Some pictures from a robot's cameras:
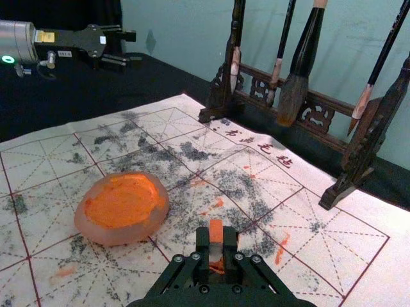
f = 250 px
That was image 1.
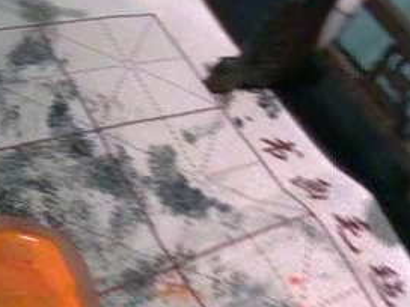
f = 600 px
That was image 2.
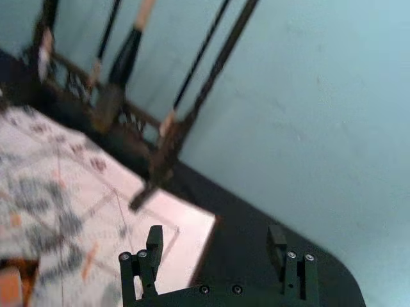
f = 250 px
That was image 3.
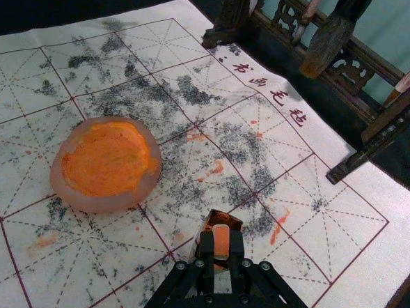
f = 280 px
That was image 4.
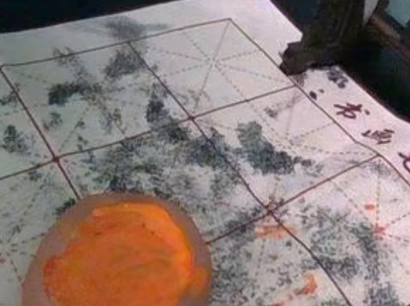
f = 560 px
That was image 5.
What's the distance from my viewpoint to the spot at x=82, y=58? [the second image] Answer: Estimated at 0.396m.
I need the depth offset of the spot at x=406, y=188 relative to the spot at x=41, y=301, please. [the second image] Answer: Estimated 0.171m.
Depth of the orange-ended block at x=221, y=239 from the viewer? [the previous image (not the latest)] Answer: I'd estimate 0.152m.
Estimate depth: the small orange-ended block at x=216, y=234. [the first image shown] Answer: I'd say 0.150m.
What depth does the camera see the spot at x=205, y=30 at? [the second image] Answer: 0.468m or so.
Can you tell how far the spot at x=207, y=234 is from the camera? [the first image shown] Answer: It's about 0.149m away.
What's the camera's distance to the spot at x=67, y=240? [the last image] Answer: 0.312m.
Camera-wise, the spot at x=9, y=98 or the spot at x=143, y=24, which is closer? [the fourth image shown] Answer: It's the spot at x=9, y=98.
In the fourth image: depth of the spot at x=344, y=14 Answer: Estimated at 0.239m.
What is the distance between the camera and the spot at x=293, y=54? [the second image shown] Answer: Depth: 0.425m.
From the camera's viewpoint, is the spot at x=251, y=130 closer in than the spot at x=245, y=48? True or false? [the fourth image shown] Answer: True.
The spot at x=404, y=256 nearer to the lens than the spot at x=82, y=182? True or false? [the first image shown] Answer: True.
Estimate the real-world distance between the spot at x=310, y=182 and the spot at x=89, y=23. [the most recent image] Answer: 0.230m or so.
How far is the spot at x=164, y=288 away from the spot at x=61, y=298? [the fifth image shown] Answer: Roughly 0.051m.
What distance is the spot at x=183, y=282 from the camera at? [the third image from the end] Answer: The camera is 0.276m from the spot at x=183, y=282.
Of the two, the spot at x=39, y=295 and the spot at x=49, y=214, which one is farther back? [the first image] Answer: My answer is the spot at x=49, y=214.
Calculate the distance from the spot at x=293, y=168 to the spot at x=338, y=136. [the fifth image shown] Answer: Straight line: 0.052m.
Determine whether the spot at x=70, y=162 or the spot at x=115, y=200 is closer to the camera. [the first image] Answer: The spot at x=115, y=200 is the nearer one.
